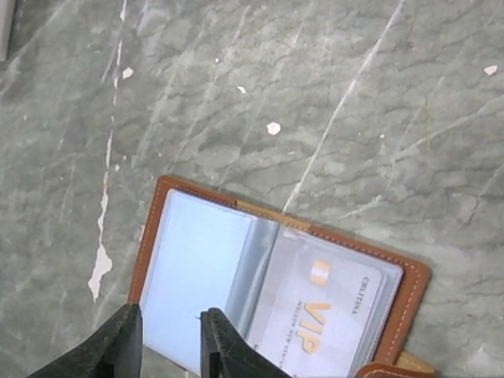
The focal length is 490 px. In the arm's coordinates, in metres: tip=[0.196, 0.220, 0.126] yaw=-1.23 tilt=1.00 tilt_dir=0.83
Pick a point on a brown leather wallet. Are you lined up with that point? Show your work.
Brown leather wallet: pixel (391, 362)
Going straight down, the gripper lands at: (316, 284)
Offset right in the picture ~ 0.035 m
Offset up in the picture ~ -0.034 m
Picture right, in the arm's axes = (cos(yaw), sin(yaw)) = (cos(-1.23), sin(-1.23)) = (0.334, -0.942)
Picture up, in the arm's axes = (-sin(yaw), cos(yaw)) = (0.942, 0.334)
Move = offset right * picture right + offset up * picture up = 0.035 * (0.334, -0.942) + (-0.034) * (0.942, 0.334) = (-0.020, -0.044) m
New position = tip + move = (0.196, 0.220) + (-0.020, -0.044) = (0.176, 0.176) m
Length of the move = sqrt((-0.020)**2 + (-0.044)**2) = 0.048 m
Lined up (within 0.02 m)? 0.048 >= 0.02, so no
